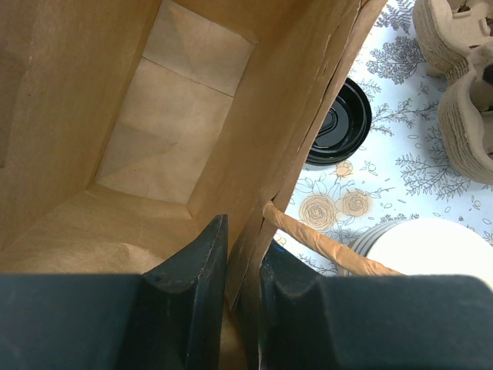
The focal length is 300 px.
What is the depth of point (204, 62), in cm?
27.4
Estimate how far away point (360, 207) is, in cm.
32.0
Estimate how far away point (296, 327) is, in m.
0.05
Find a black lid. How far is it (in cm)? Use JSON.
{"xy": [344, 130], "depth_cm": 30.8}
